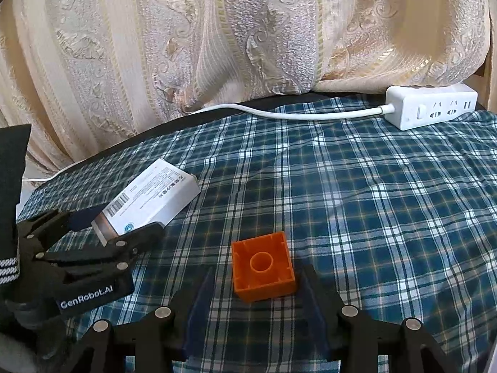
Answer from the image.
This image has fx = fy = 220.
**Question:** How wide is the orange building block, so I know how far to open the claw? A rough figure will do.
**Answer:** 3 centimetres.

**Question:** Say which is nearer to the lens: the white power strip at <419, 107> or the orange building block.
**Answer:** The orange building block.

**Question:** Please determine how far apart the orange building block at <263, 274> and the white power strip at <419, 107> are. A rough figure will do.
**Answer:** 24 centimetres.

